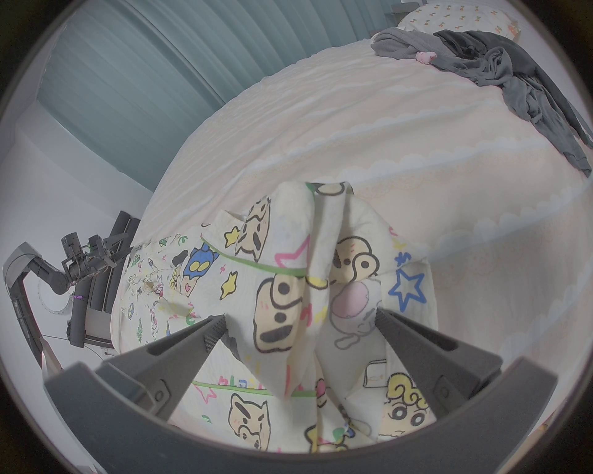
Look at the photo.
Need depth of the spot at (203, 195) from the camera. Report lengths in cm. 27.3
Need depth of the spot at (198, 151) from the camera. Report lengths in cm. 49.3
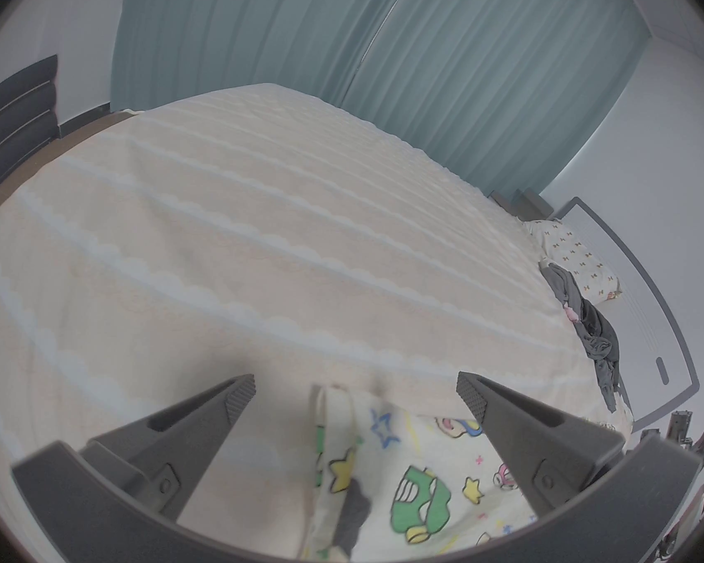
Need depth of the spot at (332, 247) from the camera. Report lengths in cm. 21.4
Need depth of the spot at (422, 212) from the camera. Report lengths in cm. 38.9
